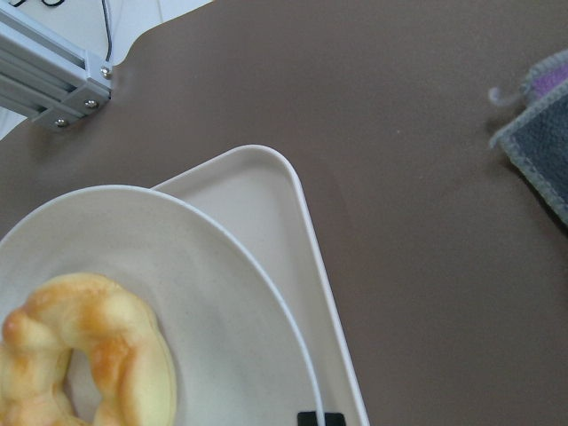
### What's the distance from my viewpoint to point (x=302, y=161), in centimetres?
23 centimeters.

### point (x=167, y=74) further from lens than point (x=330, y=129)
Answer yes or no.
Yes

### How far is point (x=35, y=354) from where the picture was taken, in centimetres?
Its depth is about 20 centimeters.

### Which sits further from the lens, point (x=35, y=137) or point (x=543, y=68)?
Point (x=35, y=137) is further.

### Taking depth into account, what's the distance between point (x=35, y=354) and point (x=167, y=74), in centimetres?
Somewhere around 20 centimeters.

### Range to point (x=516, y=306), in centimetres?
18 centimeters, roughly.

